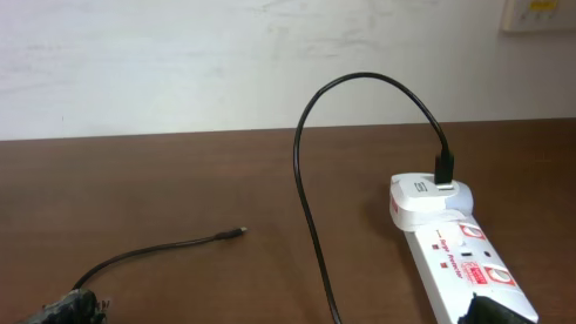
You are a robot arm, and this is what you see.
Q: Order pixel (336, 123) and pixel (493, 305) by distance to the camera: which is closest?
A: Pixel (493, 305) is nearer.
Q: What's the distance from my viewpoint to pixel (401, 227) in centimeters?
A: It's roughly 36 cm from the lens.
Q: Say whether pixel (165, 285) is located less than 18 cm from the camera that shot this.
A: No.
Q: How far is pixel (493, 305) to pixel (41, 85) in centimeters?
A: It comes to 69 cm.
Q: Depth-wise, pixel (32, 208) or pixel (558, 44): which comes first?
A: The closer one is pixel (32, 208).
